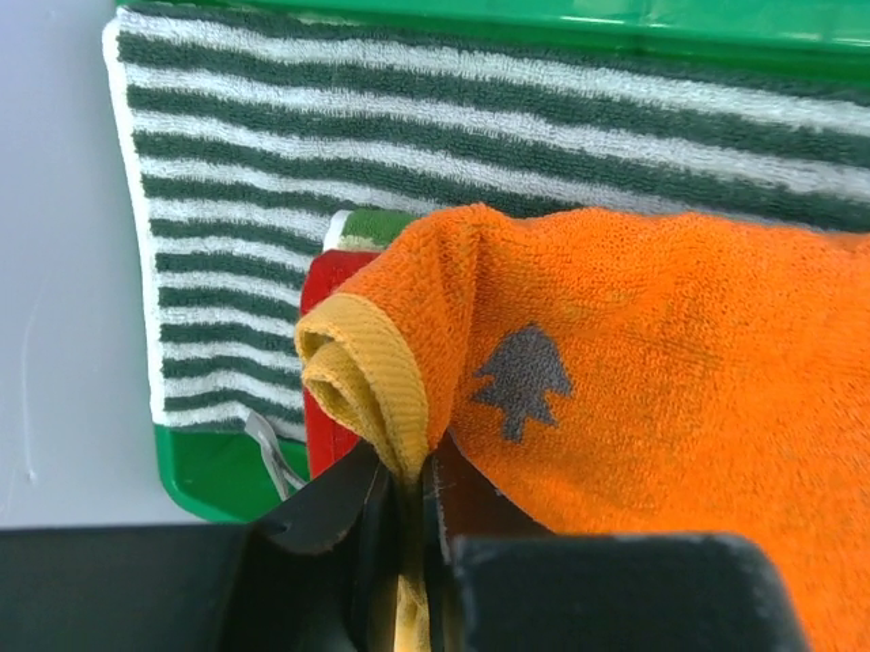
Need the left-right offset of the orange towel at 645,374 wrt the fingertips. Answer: Should be 5.8 cm right.
